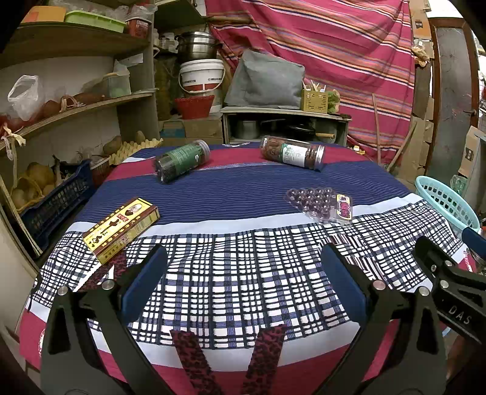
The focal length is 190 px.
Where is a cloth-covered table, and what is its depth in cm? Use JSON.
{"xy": [243, 188], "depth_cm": 34.2}
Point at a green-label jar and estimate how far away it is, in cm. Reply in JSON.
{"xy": [181, 161], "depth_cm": 37.1}
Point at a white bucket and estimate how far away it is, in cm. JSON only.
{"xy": [201, 76], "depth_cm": 100.6}
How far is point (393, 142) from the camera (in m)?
1.34
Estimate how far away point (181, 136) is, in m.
0.94
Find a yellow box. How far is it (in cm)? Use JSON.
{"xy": [121, 229], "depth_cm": 21.4}
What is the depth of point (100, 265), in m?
0.18
